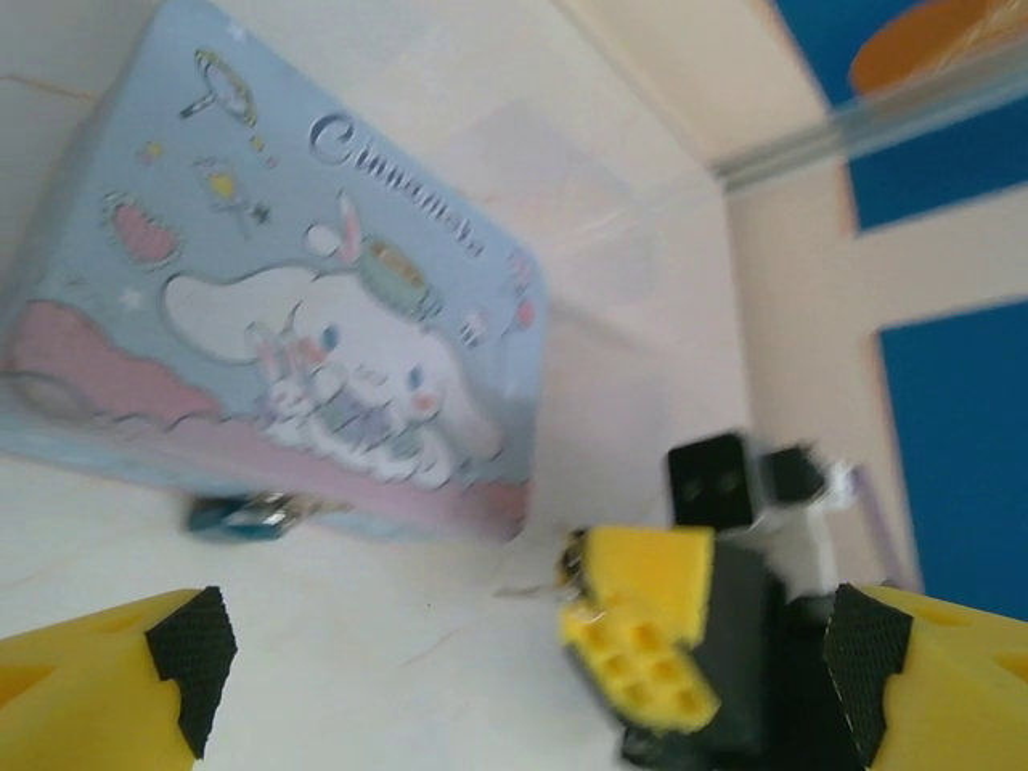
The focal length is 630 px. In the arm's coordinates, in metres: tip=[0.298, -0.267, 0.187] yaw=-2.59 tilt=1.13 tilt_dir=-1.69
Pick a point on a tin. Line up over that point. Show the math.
Tin: pixel (289, 322)
Going straight down, the gripper lands at: (85, 613)
Gap right in the image ≈ 0.010 m
Gap up in the image ≈ 0.079 m
Image right, in the arm's axes = (cos(yaw), sin(yaw)) = (cos(-2.59), sin(-2.59)) = (-0.852, -0.524)
Image up, in the arm's axes = (-sin(yaw), cos(yaw)) = (0.524, -0.852)
Move = gap right × image right + gap up × image up = 0.010 × (-0.852, -0.524) + 0.079 × (0.524, -0.852) = (0.033, -0.073) m
New position = tip + move = (0.298, -0.267) + (0.033, -0.073) = (0.331, -0.340) m
Distance to move = √(0.033² + (-0.073)²) = 0.080 m
Lined up before the move (within 0.02 m)? 0.080 ≥ 0.02, so no
